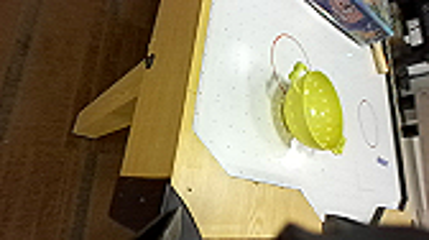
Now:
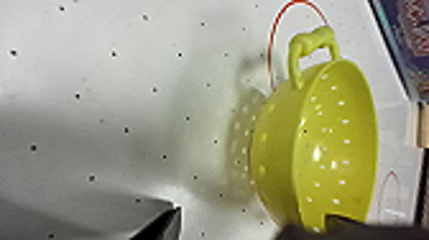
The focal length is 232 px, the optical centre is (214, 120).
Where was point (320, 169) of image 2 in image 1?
[317, 118]
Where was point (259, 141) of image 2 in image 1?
[290, 117]
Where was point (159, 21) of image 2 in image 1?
[237, 87]
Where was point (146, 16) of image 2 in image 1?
[233, 87]
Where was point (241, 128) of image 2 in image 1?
[276, 114]
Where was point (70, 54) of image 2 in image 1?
[223, 113]
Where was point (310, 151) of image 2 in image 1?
[309, 111]
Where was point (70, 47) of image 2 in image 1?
[222, 111]
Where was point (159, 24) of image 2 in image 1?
[237, 88]
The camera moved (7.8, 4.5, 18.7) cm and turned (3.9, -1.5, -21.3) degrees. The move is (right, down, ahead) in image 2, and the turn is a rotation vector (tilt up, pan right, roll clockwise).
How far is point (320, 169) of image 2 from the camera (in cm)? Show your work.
In image 1: (317, 118)
Lens distortion: small
Corrected for the turn = (317, 118) rotated by (-3.9, 1.5, 21.3) degrees = (316, 173)
Shift in x = 316 - 320 = -4 px, too small to triangulate
Depth by eye ≈ 19.3 cm
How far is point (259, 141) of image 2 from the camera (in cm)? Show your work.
In image 1: (290, 117)
Lens distortion: small
Corrected for the turn = (290, 117) rotated by (-3.9, 1.5, 21.3) degrees = (290, 162)
Shift in x = 290 - 259 = 31 px
Pixels from centre = 290 - 214 = 76 px
Depth = (focal length * move right - pixels from centre * move ahead) / shift = (232 * 7.8 - 76 * 18.7) / 31 = (1809.6 - 1421.2) / 31 = 388.4 / 31 = 12.5 cm
